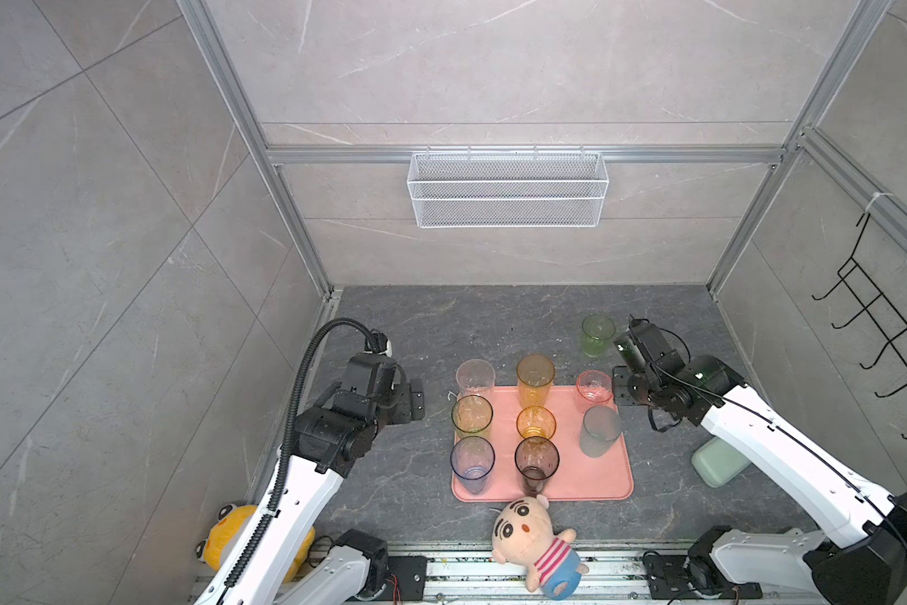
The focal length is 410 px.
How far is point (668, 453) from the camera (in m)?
0.909
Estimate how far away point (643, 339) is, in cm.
57.6
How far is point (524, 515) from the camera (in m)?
0.742
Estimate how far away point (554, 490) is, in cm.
85.1
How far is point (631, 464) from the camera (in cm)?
88.0
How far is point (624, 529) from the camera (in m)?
0.808
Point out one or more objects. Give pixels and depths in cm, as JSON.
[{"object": "tall yellow glass", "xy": [534, 384], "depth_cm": 85.4}, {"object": "dark grey glass", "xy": [535, 466], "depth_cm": 86.6}, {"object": "short yellow glass", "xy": [533, 420], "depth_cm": 91.0}, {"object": "tall blue glass", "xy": [474, 465], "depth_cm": 85.7}, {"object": "boy plush doll", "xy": [524, 524], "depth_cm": 72.8}, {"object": "short green glass", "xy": [595, 341], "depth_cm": 101.5}]
